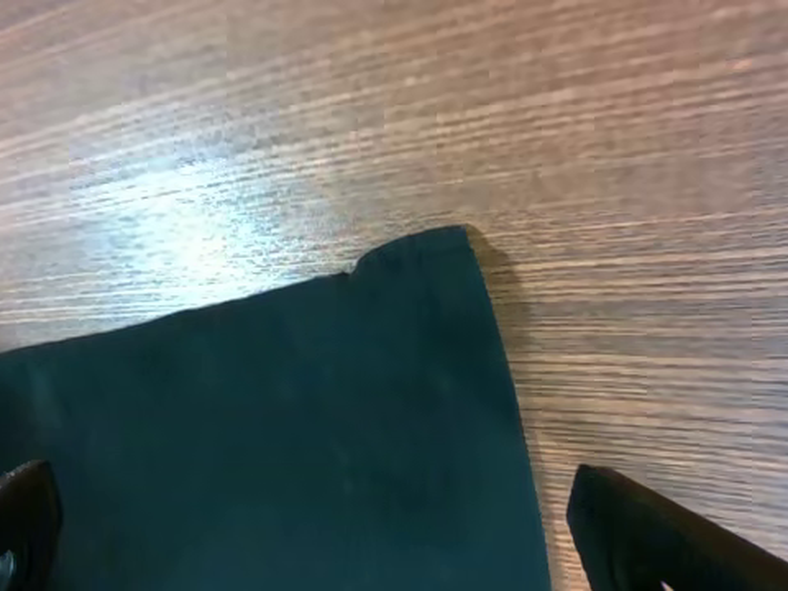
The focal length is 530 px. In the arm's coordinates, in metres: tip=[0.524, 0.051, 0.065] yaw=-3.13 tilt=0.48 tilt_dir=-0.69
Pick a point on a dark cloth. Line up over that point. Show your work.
Dark cloth: at (274, 432)
Going straight down, the gripper lands at: (416, 381)
Gap right in the picture ≈ -0.050 m
Gap up in the picture ≈ -0.025 m
Picture right, in the arm's axes = (cos(yaw), sin(yaw)) = (cos(-3.13), sin(-3.13)) = (-1.000, -0.012)
Picture up, in the arm's axes = (-sin(yaw), cos(yaw)) = (0.012, -1.000)
Move = gap right × picture right + gap up × picture up = -0.050 × (-1.000, -0.012) + (-0.025) × (0.012, -1.000) = (0.050, 0.026) m
Goal = tip + move = (0.524, 0.051) + (0.050, 0.026) = (0.574, 0.077) m
Length of the move = √(0.050² + 0.026²) = 0.056 m
Lined up to begin with (within 0.02 m)? 0.056 ≥ 0.02, so no
